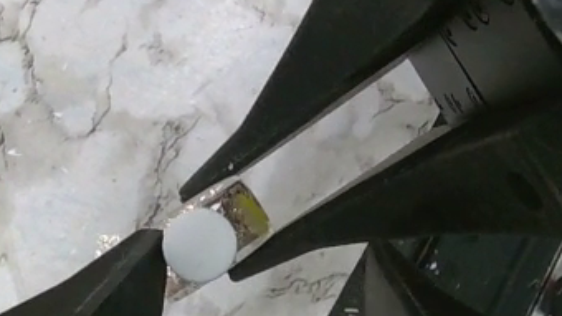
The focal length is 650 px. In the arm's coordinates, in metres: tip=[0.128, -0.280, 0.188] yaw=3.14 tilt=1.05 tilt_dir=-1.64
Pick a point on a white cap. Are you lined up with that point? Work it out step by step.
White cap: at (200, 242)
Where the gripper would land if it went straight down: (252, 260)
Gap right in the image ≈ -0.013 m
Gap up in the image ≈ 0.003 m
Image right, in the arm's axes = (cos(yaw), sin(yaw)) = (cos(3.14), sin(3.14)) = (-1.000, 0.002)
Image up, in the arm's axes = (-sin(yaw), cos(yaw)) = (-0.002, -1.000)
Move = gap right × image right + gap up × image up = -0.013 × (-1.000, 0.002) + 0.003 × (-0.002, -1.000) = (0.013, -0.003) m
New position = tip + move = (0.128, -0.280) + (0.013, -0.003) = (0.141, -0.283) m
Distance to move = √(0.013² + (-0.003)²) = 0.013 m
Lined up (within 0.02 m)? 0.013 < 0.02, so yes
